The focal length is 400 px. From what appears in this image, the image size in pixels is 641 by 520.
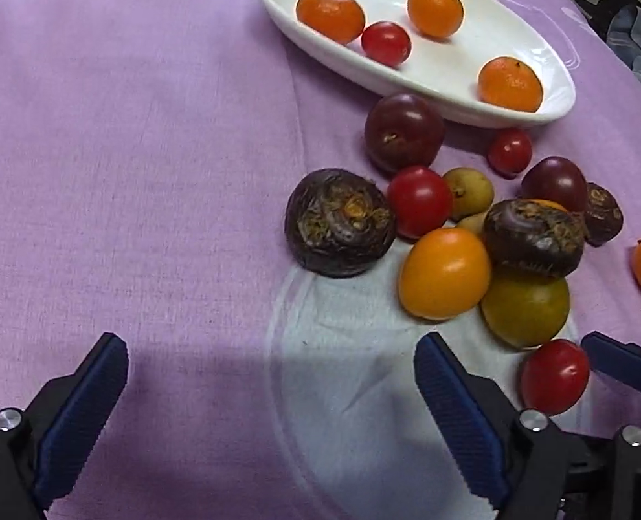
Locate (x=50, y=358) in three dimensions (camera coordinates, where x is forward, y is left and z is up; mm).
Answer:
(118, 97, -38)

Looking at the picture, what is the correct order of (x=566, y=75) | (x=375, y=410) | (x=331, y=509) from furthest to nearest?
(x=566, y=75) → (x=375, y=410) → (x=331, y=509)

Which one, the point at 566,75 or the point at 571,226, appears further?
the point at 566,75

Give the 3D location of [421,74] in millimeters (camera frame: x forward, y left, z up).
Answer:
(240, -71, 122)

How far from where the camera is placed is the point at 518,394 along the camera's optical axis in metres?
0.151

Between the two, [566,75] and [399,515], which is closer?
[399,515]

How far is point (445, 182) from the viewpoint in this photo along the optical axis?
169mm

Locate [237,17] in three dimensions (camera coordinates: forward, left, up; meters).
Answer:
(0.241, 0.055, 0.172)

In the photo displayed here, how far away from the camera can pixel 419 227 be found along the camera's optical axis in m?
0.166

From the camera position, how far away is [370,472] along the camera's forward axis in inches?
4.94

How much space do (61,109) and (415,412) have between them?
226 millimetres

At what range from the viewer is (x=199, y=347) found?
13.5 centimetres

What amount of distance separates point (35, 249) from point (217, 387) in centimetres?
9.6

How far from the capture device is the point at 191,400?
12.6cm

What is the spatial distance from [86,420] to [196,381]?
52 millimetres

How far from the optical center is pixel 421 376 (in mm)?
113

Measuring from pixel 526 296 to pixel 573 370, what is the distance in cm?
3.7

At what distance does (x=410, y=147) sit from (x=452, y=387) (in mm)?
117

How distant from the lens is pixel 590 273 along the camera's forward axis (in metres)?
0.195

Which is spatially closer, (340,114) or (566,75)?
(340,114)

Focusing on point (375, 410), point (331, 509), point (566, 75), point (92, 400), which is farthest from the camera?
point (566, 75)

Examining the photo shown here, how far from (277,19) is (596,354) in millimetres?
246

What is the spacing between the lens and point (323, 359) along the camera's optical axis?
14.4 centimetres
